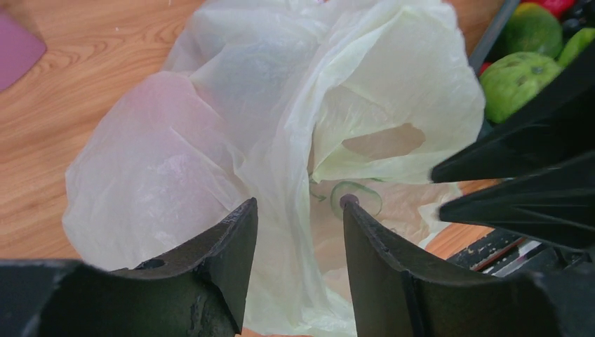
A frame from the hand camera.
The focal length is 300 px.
Which side of the fingers is the plastic bag located at (x=313, y=98) on, and how far over?
=> right by 0.3 in
Report the depth value at the plastic bag located at (x=313, y=98).
=> 6.9 in
